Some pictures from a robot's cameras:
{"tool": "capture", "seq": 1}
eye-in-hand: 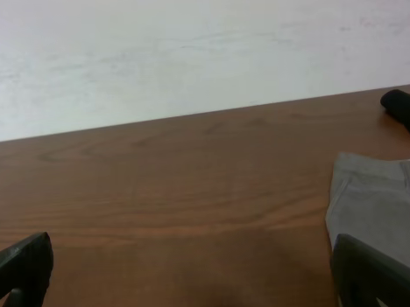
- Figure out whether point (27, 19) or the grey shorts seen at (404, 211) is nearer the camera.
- The grey shorts seen at (404, 211)
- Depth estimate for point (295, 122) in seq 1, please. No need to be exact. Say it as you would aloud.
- Fifty-two centimetres
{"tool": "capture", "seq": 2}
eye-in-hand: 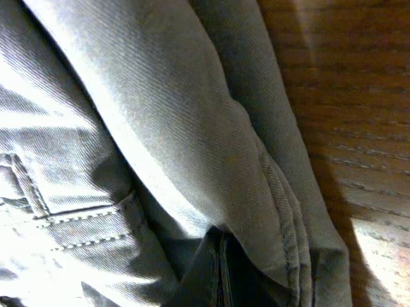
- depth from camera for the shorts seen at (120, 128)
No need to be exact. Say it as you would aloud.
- Nine centimetres
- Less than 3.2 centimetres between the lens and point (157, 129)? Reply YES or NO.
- NO
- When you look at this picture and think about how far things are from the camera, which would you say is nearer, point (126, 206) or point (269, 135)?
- Point (269, 135)
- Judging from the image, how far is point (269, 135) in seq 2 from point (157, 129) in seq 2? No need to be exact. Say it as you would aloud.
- Three centimetres
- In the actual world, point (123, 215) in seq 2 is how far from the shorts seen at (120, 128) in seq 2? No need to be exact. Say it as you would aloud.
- Four centimetres
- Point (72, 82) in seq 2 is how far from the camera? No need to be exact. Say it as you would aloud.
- Nine centimetres
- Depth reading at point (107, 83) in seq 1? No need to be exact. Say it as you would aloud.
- Fifty-eight centimetres
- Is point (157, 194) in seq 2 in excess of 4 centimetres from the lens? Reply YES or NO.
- YES
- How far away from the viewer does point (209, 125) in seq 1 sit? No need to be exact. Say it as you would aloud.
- Fifty-six centimetres
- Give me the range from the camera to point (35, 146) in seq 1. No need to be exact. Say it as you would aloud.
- Fifty-nine centimetres
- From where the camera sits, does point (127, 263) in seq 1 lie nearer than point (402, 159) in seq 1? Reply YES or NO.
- YES
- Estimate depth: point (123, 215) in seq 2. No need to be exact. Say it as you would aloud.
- Ten centimetres
